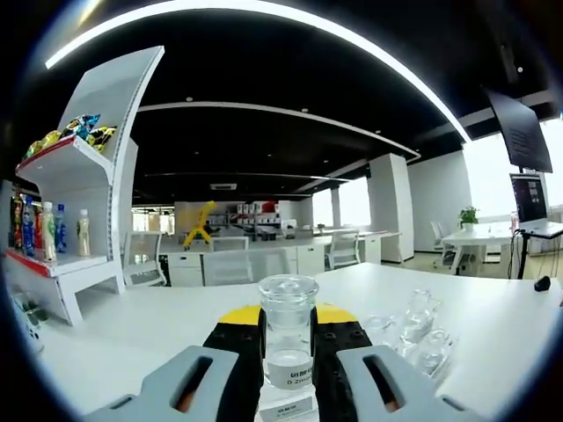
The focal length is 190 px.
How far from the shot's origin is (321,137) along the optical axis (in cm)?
346.9

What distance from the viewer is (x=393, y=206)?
12.243ft

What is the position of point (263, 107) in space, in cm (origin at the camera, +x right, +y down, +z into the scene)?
(-34.4, -155.1, 238.8)

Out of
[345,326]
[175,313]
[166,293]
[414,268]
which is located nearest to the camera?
[345,326]

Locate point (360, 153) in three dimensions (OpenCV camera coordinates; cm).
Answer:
(177.9, -146.9, 411.0)

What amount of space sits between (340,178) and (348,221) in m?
1.281

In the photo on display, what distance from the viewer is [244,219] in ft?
16.722

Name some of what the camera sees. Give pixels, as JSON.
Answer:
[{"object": "tabletop", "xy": [133, 339]}]

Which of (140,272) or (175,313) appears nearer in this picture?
(175,313)

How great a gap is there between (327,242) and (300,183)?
3.079 metres

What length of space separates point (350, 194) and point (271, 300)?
540.5 cm

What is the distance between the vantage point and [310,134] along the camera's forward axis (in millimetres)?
3383

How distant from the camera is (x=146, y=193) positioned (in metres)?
4.421

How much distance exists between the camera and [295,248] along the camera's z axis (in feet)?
7.696

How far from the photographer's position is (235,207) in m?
5.170

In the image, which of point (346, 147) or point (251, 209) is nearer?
point (346, 147)

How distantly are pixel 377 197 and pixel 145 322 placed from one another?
185.42 inches

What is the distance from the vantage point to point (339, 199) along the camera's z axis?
5276mm
